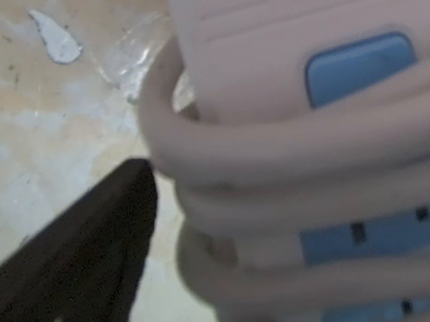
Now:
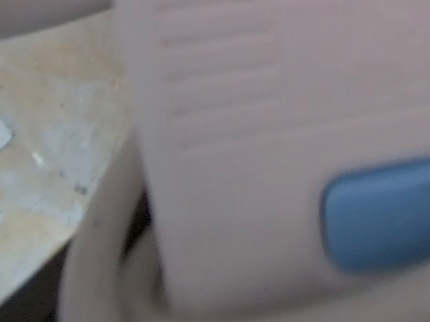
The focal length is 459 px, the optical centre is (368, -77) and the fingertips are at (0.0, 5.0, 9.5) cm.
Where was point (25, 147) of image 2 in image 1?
[91, 62]
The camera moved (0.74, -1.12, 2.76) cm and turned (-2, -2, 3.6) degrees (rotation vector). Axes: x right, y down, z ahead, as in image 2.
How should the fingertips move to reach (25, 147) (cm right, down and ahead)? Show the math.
Same point in image 1: (91, 62)
Lens distortion: small
Corrected for the turn = (91, 62) rotated by (2, 2, -3.6) degrees = (124, 58)
Shift in x = 124 - 25 = 99 px
Pixels from centre = 124 - 368 = -244 px
Depth = (focal length * move right - pixels from centre * move ahead) / shift = (459 * 0.74 - (-244) * 2.76) / 99 = (339.66 - (-673.44)) / 99 = 1013.1 / 99 = 10.2 cm
Right of the camera: about -7.7 cm
Down from the camera: about 4.7 cm
From the fingertips = (right, down, depth) - fingertips = (-7.7, 4.7, 10.2) - (0.0, 5.0, 9.5) = (-7.7, -0.3, 0.7) cm
If I closed now, would that point be between the fingertips? no
